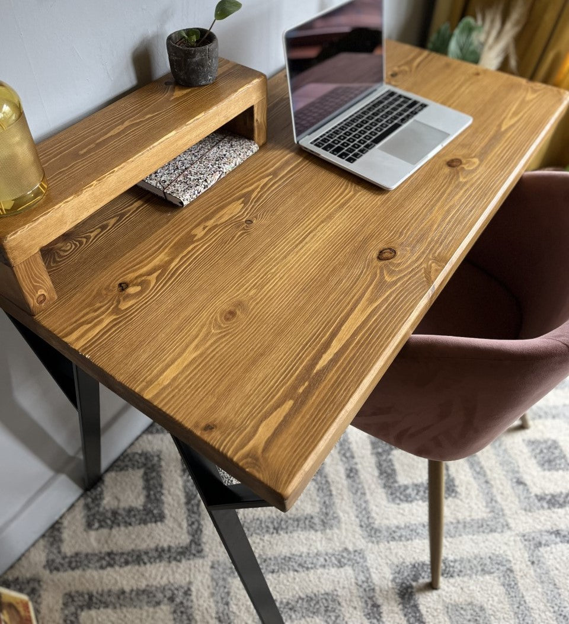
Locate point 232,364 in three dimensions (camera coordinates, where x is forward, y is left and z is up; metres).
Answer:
(0.68, 0.06, -0.07)

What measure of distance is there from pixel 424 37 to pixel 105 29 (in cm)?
135

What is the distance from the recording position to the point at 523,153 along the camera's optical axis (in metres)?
1.00

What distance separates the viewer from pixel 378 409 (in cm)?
90

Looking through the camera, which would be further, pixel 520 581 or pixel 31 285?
pixel 520 581

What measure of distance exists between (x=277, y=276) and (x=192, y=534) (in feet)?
2.51

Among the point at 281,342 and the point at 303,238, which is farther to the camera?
the point at 303,238

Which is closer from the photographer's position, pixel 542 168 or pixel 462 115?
pixel 462 115

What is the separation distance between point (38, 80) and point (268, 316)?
0.46 meters

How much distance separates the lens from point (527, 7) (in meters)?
1.57

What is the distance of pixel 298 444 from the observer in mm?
606

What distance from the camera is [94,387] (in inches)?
39.4

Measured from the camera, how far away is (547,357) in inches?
28.0

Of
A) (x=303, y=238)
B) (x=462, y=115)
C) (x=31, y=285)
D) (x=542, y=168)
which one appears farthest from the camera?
(x=542, y=168)

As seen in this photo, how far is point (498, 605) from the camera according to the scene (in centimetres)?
117

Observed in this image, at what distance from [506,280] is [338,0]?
79cm

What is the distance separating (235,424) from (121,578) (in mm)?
794

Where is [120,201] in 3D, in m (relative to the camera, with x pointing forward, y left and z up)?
(0.88, 0.26, 0.18)

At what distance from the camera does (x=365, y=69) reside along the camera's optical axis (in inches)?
44.2

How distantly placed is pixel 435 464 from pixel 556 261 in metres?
0.44

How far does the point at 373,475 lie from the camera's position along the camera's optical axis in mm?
1358

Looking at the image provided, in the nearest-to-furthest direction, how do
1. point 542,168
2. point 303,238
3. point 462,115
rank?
1. point 303,238
2. point 462,115
3. point 542,168

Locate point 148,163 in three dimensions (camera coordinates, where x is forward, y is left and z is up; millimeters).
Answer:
(775, 192, 209)
